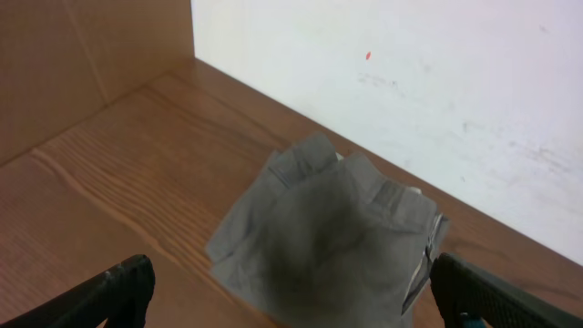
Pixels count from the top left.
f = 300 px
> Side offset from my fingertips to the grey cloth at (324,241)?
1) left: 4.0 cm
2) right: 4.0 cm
2
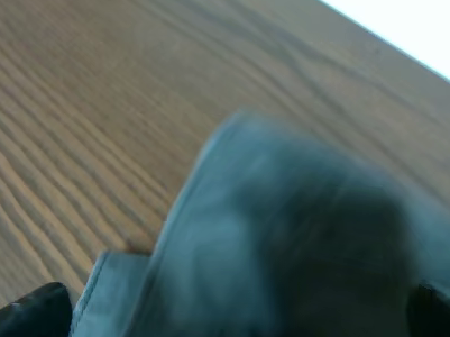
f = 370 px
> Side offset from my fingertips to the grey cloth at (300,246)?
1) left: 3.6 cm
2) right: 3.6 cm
2
